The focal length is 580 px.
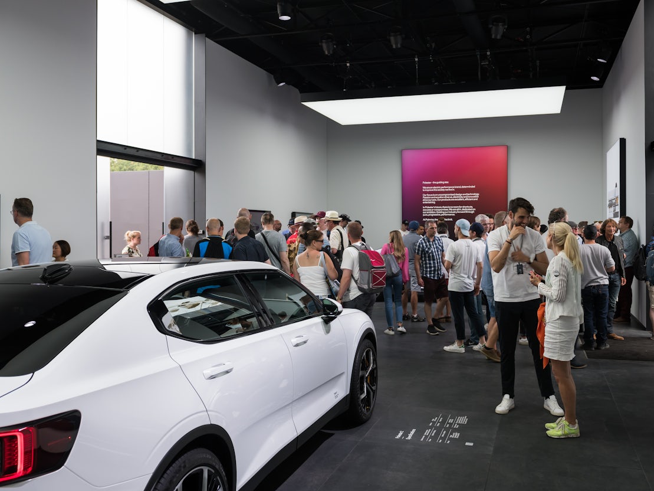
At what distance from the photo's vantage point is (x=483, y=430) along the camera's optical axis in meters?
4.36

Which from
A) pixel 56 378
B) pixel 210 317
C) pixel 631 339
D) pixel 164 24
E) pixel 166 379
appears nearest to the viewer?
pixel 56 378

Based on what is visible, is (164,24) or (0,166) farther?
(164,24)

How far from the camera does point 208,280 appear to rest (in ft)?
9.36

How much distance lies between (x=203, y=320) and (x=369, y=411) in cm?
234

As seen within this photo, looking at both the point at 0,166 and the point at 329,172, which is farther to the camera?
the point at 329,172

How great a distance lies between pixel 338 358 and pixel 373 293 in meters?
2.69

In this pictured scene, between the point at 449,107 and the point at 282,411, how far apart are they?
9.97 meters

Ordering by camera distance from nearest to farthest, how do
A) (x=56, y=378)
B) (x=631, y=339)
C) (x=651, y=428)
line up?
(x=56, y=378), (x=651, y=428), (x=631, y=339)

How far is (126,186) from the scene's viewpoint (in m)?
11.4

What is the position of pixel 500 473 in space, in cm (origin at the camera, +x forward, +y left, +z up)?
(357, -105, -138)

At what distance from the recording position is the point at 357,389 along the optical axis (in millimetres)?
4204

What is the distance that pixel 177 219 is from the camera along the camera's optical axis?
814 cm

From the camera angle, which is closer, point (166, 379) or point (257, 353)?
point (166, 379)

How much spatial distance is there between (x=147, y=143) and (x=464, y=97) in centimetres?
588

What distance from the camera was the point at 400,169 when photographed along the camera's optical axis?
56.6 feet

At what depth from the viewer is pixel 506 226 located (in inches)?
194

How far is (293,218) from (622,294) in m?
7.98

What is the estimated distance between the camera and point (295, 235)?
364 inches

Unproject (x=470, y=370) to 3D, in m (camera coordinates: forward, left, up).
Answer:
(6.27, -1.53, -1.33)

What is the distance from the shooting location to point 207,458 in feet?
7.62

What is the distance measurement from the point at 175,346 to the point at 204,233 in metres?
9.15

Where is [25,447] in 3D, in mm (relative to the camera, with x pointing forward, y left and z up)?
(1648, 857, -573)
